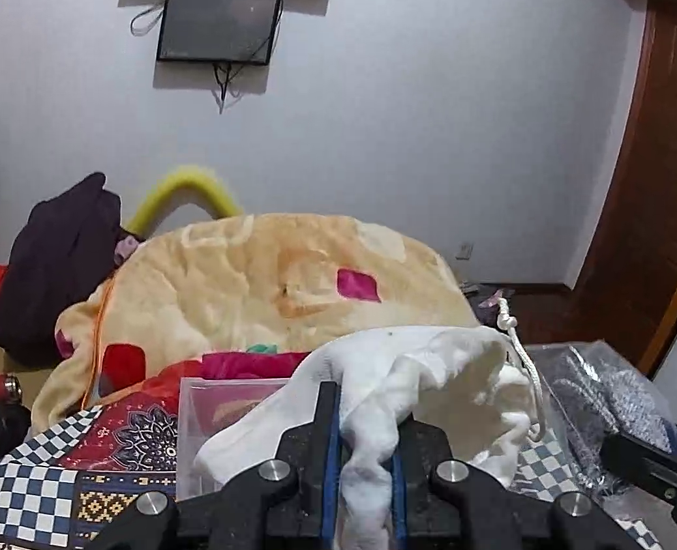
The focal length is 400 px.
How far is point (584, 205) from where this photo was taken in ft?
6.580

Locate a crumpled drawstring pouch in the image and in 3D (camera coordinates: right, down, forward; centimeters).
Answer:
[418, 386], at (1.9, 2.7, 9.4)

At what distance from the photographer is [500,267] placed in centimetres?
202.9

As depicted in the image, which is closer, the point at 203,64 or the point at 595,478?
the point at 595,478

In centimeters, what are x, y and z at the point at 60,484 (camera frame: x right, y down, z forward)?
(-21.5, 15.3, 21.8)

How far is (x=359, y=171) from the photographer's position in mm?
1575

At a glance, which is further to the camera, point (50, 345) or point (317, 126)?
point (317, 126)

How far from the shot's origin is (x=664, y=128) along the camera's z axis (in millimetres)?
1468

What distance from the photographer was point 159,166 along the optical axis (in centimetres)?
134.4

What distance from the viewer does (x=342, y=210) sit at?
163.6cm

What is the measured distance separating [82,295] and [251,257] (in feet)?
1.094

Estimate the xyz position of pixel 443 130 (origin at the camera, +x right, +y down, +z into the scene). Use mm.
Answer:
(436, -617, 1576)

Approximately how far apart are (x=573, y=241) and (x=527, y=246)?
0.390 meters

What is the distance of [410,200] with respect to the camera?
169.5 centimetres

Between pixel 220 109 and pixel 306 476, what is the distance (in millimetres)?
1458

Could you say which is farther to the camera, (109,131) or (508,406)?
(109,131)

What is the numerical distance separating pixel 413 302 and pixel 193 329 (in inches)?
16.27

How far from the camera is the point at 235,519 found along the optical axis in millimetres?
60
